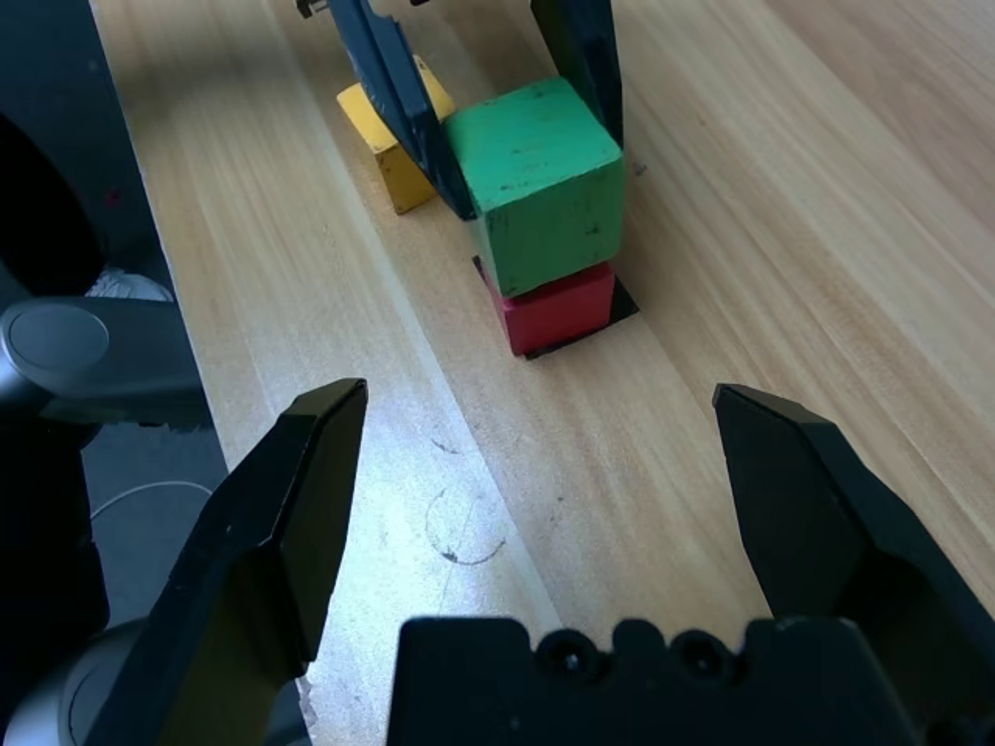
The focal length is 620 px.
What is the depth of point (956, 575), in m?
0.075
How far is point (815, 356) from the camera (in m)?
0.233
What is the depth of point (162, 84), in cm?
33.1
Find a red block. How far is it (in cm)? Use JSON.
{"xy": [568, 306], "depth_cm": 22.2}
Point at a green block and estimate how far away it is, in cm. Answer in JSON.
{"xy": [544, 170], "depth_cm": 17.1}
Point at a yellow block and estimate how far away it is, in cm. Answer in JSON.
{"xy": [409, 187], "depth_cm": 26.8}
